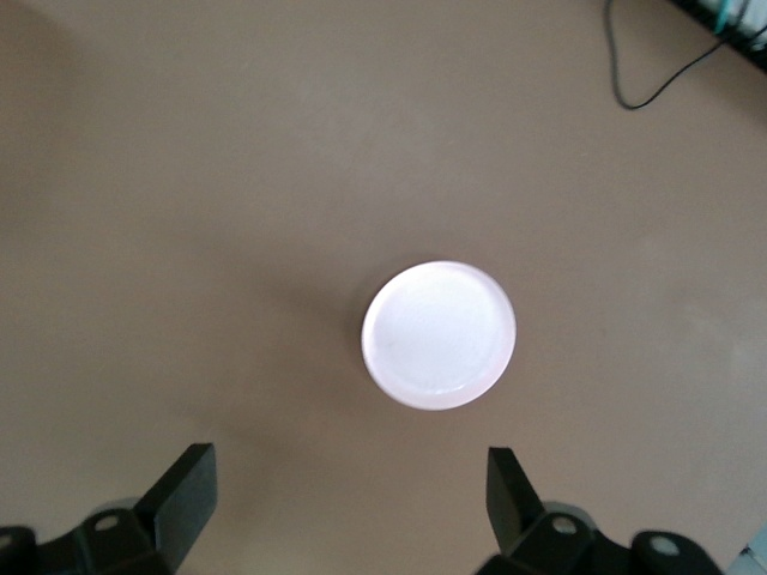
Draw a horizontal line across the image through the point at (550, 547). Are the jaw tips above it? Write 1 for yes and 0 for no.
1
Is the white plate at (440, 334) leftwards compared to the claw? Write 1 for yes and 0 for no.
0
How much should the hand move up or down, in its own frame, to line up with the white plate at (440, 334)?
down 4.3 centimetres
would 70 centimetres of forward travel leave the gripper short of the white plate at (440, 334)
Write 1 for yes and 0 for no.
0
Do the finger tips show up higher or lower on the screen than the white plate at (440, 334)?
lower
